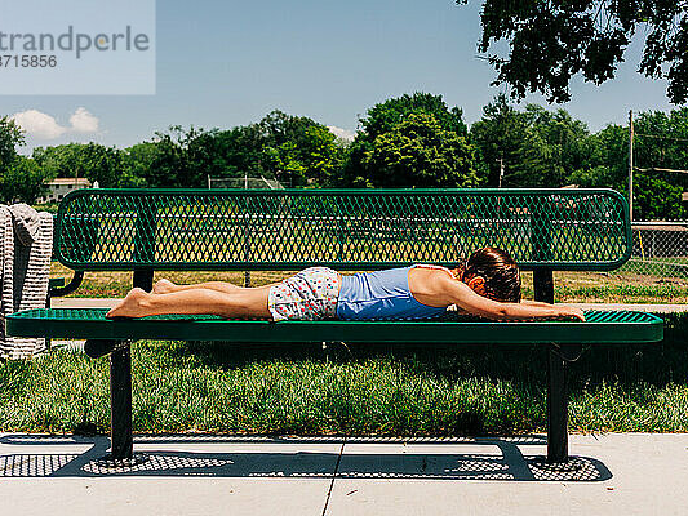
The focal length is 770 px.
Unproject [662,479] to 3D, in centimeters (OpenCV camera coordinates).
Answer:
(145, 101, 350)

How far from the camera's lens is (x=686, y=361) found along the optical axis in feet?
19.9

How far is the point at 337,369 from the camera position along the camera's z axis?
5.59m

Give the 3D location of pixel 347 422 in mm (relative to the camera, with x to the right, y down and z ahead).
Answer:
(22, 928, 4348)

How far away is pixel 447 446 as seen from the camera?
4036 mm

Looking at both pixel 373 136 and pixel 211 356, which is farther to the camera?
pixel 373 136

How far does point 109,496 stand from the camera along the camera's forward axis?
330cm

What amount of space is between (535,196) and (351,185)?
222 ft

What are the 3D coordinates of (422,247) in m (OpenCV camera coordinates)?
(0.43, -0.06, 4.23)

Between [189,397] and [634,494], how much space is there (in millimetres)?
2673

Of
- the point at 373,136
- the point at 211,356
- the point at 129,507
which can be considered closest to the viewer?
the point at 129,507

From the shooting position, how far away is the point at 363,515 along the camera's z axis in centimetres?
307

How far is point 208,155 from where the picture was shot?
229ft

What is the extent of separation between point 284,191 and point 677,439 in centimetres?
251

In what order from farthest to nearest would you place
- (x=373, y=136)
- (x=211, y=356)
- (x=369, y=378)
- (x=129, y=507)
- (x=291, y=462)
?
(x=373, y=136) → (x=211, y=356) → (x=369, y=378) → (x=291, y=462) → (x=129, y=507)

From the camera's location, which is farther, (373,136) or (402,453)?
(373,136)

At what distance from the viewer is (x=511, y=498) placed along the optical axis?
10.6ft

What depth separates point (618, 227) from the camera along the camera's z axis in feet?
13.1

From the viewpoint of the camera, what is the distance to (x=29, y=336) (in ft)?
11.2

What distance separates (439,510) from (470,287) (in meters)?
0.96

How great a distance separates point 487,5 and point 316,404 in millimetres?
4888

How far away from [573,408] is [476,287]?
1604 mm

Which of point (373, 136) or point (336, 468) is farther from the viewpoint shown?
point (373, 136)
